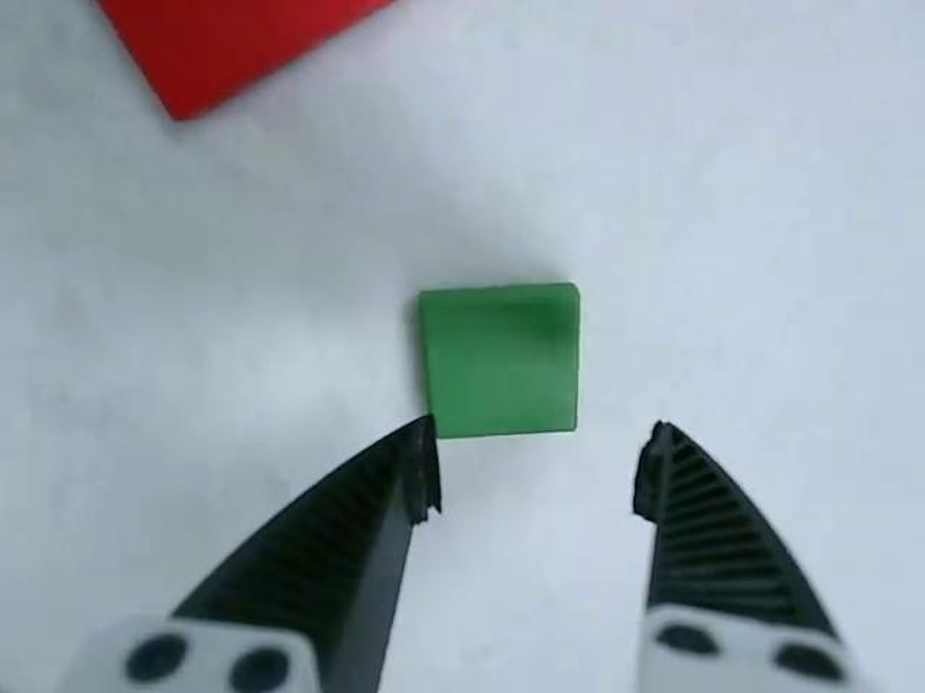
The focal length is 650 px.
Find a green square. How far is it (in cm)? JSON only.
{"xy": [497, 361], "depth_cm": 14.9}
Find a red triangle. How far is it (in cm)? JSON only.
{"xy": [231, 42], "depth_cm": 12.3}
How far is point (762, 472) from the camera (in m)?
0.173
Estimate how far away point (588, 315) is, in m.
0.154
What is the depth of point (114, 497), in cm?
16.7
